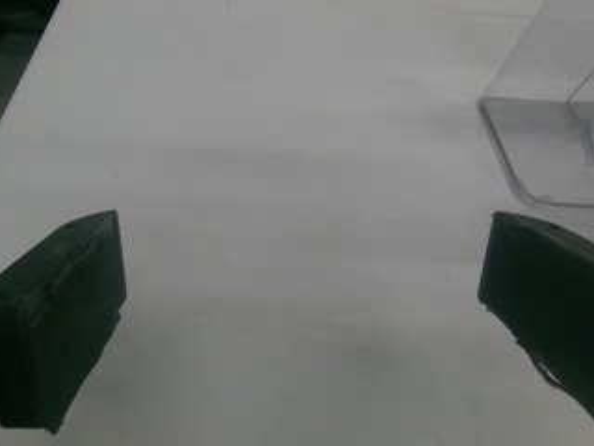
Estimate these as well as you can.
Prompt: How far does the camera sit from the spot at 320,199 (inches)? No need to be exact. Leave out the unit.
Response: 6

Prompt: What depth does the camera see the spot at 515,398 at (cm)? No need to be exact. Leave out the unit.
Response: 12

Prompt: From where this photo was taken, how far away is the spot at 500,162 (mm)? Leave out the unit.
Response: 170

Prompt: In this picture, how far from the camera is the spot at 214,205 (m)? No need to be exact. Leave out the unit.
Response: 0.14

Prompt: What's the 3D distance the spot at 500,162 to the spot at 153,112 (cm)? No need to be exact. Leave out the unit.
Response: 14

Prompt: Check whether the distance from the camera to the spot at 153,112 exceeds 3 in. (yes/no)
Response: yes

